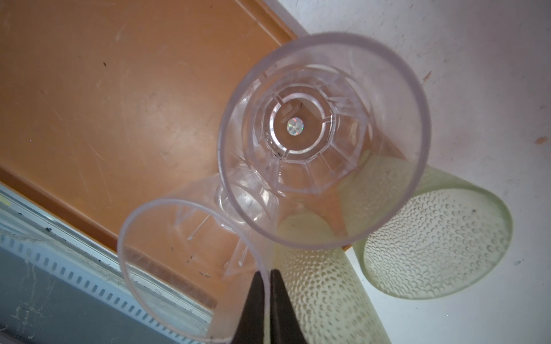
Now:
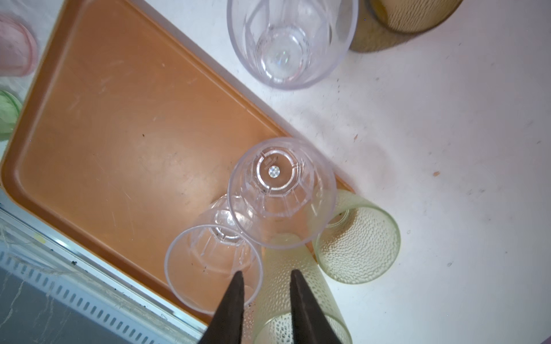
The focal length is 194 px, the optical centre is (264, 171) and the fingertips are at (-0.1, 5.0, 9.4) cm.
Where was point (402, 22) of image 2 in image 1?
out of view
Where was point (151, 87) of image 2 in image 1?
out of view
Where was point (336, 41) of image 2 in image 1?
out of view
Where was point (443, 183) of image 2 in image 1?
[546, 156]
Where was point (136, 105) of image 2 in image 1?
[88, 12]
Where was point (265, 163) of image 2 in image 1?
[283, 114]
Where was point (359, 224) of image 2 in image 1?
[413, 208]
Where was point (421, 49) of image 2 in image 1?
out of view
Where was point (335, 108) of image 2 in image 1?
[402, 24]
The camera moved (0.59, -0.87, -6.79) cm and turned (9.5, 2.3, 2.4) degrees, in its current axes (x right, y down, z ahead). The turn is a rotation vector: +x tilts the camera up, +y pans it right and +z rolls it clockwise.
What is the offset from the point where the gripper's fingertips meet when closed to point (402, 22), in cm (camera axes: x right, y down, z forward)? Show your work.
In image 1: out of view, so can't triangulate
Estimated depth ≈ 13.3 cm
Right of the camera ≈ 9.6 cm
Down from the camera ≈ -9.7 cm
From the fingertips = (right, down, depth) − fingertips = (9.6, -9.7, 13.3) − (-0.1, 5.0, 9.4) = (9.7, -14.7, 3.9) cm
Would the fingertips close on that exact spot? no
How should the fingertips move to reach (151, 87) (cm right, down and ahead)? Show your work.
In image 1: out of view, so can't triangulate
Estimated depth ≈ 21.5 cm
Right of the camera ≈ -12.5 cm
Down from the camera ≈ -8.8 cm
From the fingertips = (right, down, depth) − fingertips = (-12.5, -8.8, 21.5) − (-0.1, 5.0, 9.4) = (-12.4, -13.8, 12.1) cm
Would the fingertips close on that exact spot? no
